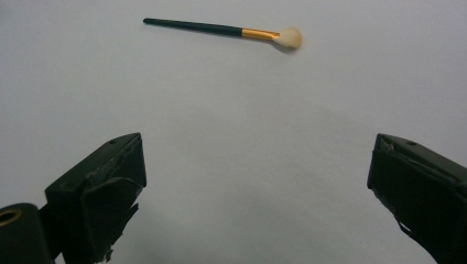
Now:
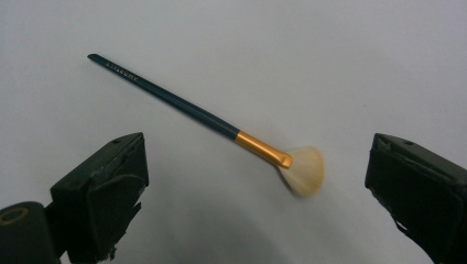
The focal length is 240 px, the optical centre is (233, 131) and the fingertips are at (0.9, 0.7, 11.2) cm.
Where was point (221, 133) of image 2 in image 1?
[233, 34]
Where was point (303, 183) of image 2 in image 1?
[289, 39]
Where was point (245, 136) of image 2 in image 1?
[247, 30]
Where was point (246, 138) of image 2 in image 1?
[248, 30]
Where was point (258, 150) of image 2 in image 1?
[257, 34]
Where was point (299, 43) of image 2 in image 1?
out of view
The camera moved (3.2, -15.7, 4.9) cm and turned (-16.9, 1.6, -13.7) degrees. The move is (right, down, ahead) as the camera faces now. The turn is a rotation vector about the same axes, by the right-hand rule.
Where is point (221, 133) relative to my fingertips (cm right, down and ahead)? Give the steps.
Same point in image 1: (233, 34)
Lens distortion: small
With the camera's turn undone = (233, 34) rotated by (16.9, -1.6, 13.7) degrees = (263, -59)
Shift in y = -59 − 133 = -192 px
Pixels from centre = -59 − 131 = -190 px
Depth = (focal length × move down − pixels from centre × move ahead) / shift = (240 × (-15.7) − (-190) × 4.9) / (-192) = (-3768 − (-931)) / (-192) = -2837 / (-192) = 14.8 cm
Right of the camera = (x − centre x) × depth / focal length = (221 − 233) × 14.8 / 240 = -0.7 cm
Down from the camera = (y − centre y) × depth / focal length = (133 − 131) × 14.8 / 240 = 0.1 cm
Offset = (right, down, depth) − fingertips = (-0.7, 0.1, 14.8) − (0.9, 0.7, 11.2) = (-1.6, -0.6, 3.6) cm
If I closed now, would that point be between the fingertips? no
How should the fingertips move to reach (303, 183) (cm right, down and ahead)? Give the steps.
Same point in image 1: (289, 39)
Lens distortion: small
With the camera's turn undone = (289, 39) rotated by (16.9, -1.6, 13.7) degrees = (324, -34)
Shift in y = -34 − 183 = -217 px
Pixels from centre = -34 − 131 = -165 px
Depth = (focal length × move down − pixels from centre × move ahead) / shift = (240 × (-15.7) − (-165) × 4.9) / (-217) = (-3768 − (-808.5)) / (-217) = -2959.5 / (-217) = 13.6 cm
Right of the camera = (x − centre x) × depth / focal length = (303 − 233) × 13.6 / 240 = 4.0 cm
Down from the camera = (y − centre y) × depth / focal length = (183 − 131) × 13.6 / 240 = 2.9 cm
Offset = (right, down, depth) − fingertips = (4.0, 2.9, 13.6) − (0.9, 0.7, 11.2) = (3.1, 2.2, 2.4) cm
If I closed now, would that point be between the fingertips? no
